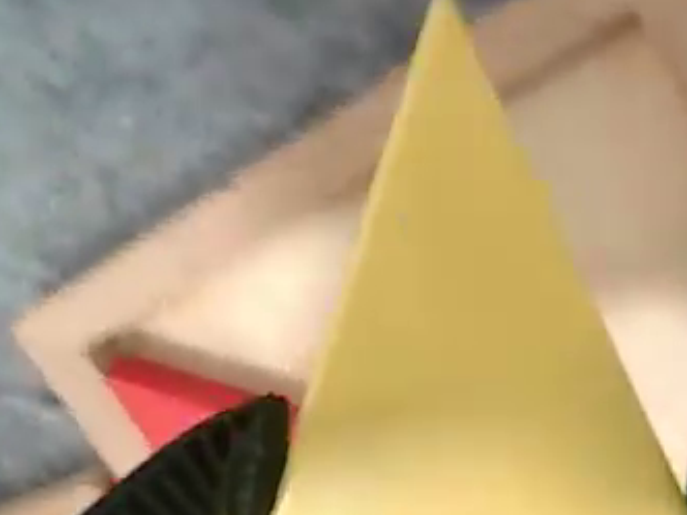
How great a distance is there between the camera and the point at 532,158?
13.6 cm

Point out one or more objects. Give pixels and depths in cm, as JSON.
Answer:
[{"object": "yellow triangle", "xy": [458, 383], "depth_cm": 10.5}]

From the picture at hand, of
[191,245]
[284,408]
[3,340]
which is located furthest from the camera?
[3,340]

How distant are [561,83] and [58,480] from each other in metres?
0.118

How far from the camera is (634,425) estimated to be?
0.106 metres

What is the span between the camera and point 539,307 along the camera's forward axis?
101mm

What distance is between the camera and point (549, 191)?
13.8cm

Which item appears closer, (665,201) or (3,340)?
(665,201)

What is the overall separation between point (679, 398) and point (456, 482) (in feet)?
0.171

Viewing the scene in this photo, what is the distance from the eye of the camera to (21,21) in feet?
0.506

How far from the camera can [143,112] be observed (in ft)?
0.504

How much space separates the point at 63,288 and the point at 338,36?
0.220 ft

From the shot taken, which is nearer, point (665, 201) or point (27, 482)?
point (665, 201)

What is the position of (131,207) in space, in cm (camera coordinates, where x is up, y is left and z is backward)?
(0.8, 3.6, -15.9)

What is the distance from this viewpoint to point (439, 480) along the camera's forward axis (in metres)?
0.109

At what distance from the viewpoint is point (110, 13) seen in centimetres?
15.0

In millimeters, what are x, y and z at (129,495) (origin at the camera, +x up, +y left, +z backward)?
(-26, 23, -103)

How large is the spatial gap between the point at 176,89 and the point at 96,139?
0.017 m
